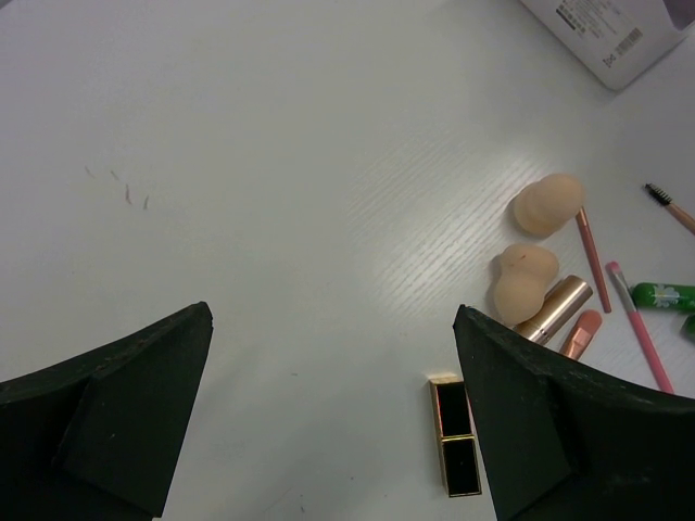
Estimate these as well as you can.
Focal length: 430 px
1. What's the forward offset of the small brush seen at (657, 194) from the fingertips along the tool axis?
6.4 inches.
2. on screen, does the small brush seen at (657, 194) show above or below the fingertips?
Above.
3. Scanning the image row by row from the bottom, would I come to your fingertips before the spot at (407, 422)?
No.
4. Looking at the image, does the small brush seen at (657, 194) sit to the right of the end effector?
Yes.
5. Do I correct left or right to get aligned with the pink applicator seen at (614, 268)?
Right.
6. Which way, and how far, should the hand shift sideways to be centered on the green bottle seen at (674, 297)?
9.2 inches to the right.
